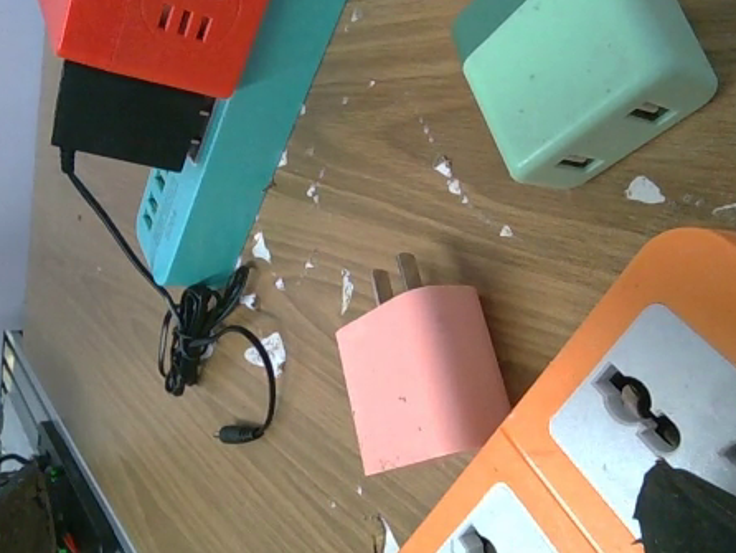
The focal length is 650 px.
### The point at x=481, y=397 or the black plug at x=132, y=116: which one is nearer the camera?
The point at x=481, y=397.

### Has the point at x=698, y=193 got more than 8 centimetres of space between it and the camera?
Yes.

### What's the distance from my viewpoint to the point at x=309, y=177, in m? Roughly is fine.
0.25 metres.

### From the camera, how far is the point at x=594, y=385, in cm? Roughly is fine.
12 centimetres.

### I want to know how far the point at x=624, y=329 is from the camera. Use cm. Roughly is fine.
11 centimetres.

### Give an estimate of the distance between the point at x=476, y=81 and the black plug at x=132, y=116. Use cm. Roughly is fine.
13 centimetres.

